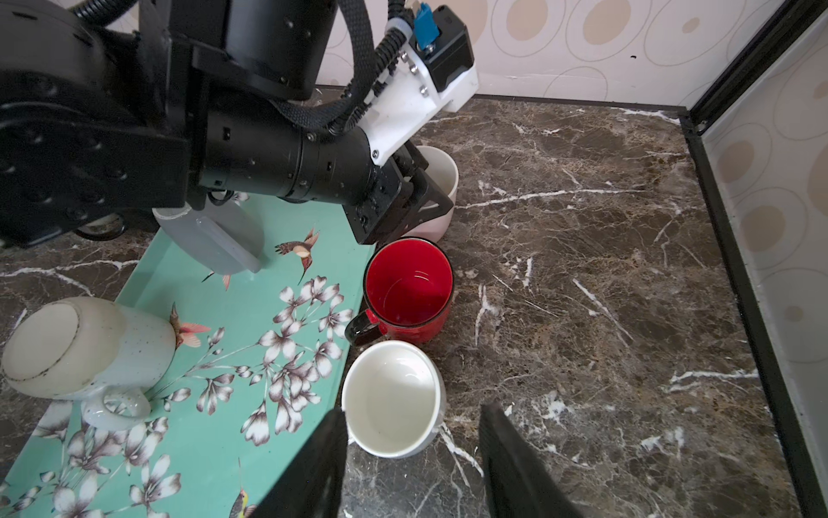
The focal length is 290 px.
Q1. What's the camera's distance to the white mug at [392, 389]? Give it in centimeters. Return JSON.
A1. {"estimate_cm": 24.6}

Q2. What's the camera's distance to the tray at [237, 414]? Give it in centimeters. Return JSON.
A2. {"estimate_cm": 31.0}

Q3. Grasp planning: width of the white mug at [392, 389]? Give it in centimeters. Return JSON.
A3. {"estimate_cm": 8.4}

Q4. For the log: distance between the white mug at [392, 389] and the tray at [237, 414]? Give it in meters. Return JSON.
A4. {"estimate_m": 0.190}

